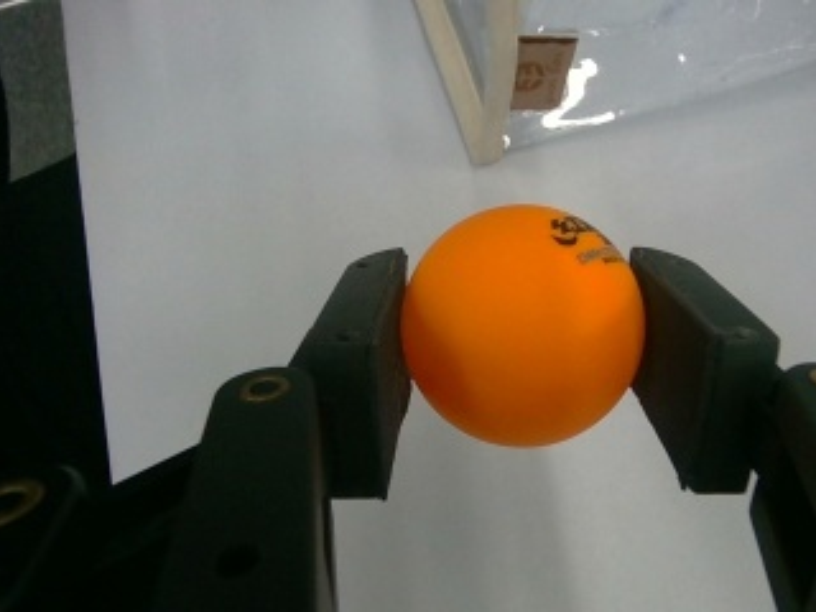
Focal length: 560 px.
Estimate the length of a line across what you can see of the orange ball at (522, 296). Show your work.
True size ≈ 4.3 cm
Endpoints: (522, 205), (522, 444)
Apparent size = 444 - 205 = 239 px
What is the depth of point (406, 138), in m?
0.215
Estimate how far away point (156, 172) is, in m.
0.224
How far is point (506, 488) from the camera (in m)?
0.191
